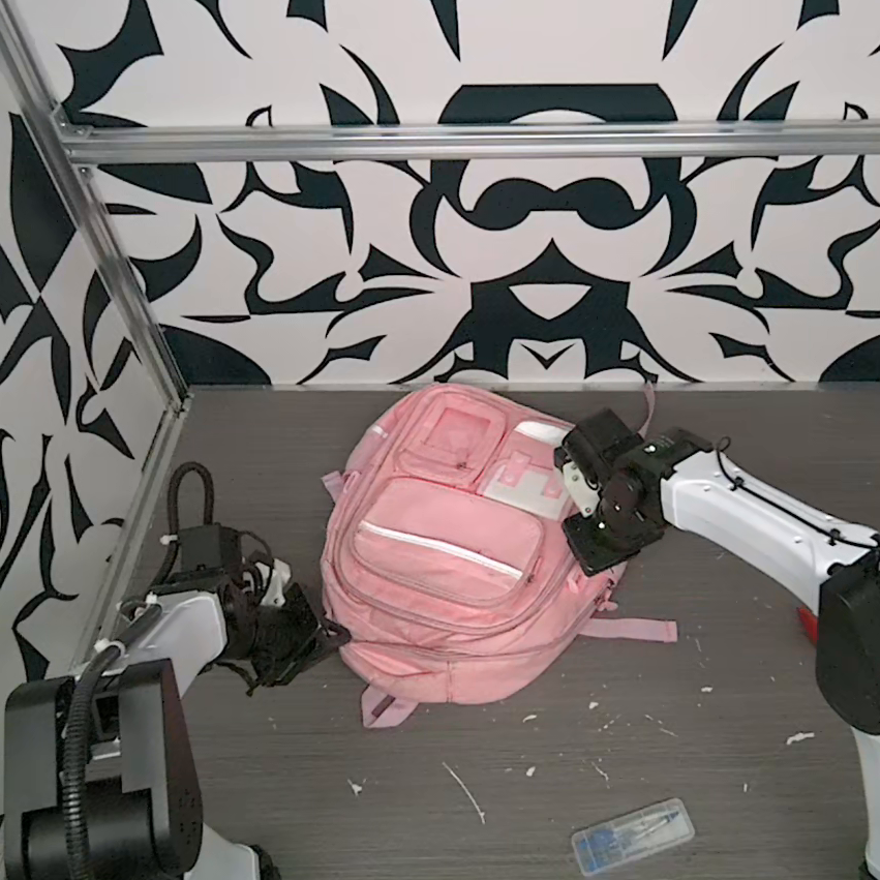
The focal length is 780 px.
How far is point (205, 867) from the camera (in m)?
0.567
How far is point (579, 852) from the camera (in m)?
0.801
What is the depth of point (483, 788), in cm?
85.4
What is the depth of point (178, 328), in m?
1.200
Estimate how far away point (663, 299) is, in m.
1.171
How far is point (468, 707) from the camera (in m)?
0.905
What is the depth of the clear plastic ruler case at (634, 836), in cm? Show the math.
Edges: (574, 857), (694, 814)
Real span: about 13.4 cm
Span in pixels = sqrt((694 - 574)^2 + (857 - 814)^2) = 127 px
Distance from the camera = focal length * real span / span in pixels = 780 * 13.4 / 127 = 82.3 cm
